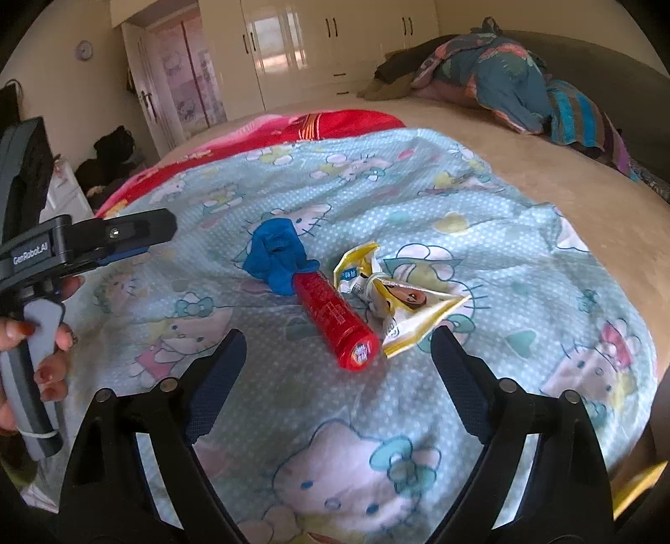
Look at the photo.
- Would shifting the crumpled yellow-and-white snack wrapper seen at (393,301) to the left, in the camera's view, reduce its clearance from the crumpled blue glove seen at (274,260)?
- yes
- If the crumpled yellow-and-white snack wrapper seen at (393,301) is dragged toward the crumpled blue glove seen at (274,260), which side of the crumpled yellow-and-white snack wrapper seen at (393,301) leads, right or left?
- left
